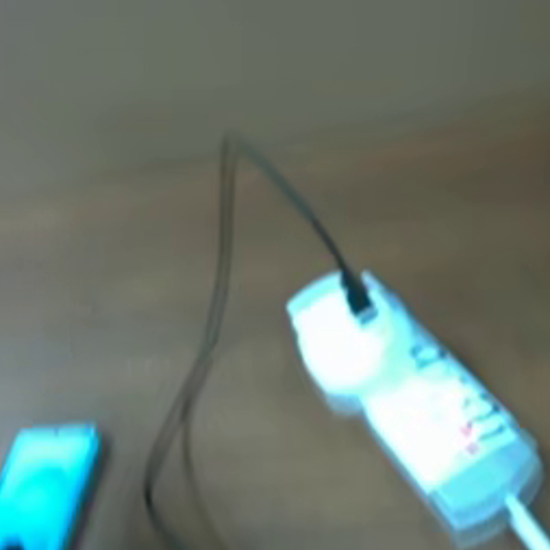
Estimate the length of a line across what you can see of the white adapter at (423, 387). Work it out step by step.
True size ~ 7.1 cm
Opposite edges: (374, 433), (455, 360)
Size in pixels = sqrt((455 - 374)**2 + (433 - 360)**2) = 109 px
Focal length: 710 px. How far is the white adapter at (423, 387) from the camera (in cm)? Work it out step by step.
Depth = focal length * true size / size in pixels = 710 * 7.1 / 109 = 46.2 cm
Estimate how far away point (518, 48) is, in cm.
61.6
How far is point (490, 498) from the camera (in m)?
0.378
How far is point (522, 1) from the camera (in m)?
0.583
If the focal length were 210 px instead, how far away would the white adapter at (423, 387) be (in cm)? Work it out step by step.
Depth = focal length * true size / size in pixels = 210 * 7.1 / 109 = 13.7 cm
